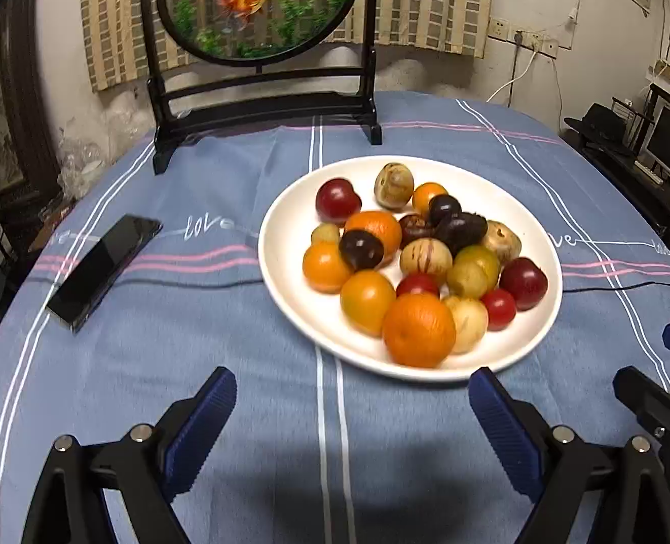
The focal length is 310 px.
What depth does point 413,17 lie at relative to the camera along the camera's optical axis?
72.3cm

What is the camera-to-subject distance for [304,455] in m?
0.16

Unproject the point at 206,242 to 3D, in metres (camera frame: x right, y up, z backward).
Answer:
(-0.122, 0.029, -0.278)

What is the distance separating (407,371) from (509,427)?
0.09m

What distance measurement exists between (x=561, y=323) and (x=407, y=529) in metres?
0.20

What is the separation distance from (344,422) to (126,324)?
0.643ft

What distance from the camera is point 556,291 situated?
19.7 centimetres

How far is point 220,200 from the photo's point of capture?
32.8 cm

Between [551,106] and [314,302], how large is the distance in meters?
1.41

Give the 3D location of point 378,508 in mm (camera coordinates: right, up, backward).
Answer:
(22, -131, -136)

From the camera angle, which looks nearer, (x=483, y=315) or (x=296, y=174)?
(x=483, y=315)

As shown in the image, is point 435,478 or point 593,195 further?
point 593,195

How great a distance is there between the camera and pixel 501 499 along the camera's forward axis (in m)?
0.13

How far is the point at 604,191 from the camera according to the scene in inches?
14.17

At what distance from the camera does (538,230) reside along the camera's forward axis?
247mm

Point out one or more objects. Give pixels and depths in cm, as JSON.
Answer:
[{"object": "black phone", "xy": [102, 268], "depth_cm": 25.9}, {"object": "white plate", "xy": [290, 295], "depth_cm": 21.6}, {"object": "black stand", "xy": [260, 98], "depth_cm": 43.7}]

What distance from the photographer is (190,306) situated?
0.23 meters

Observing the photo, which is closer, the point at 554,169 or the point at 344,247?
the point at 344,247
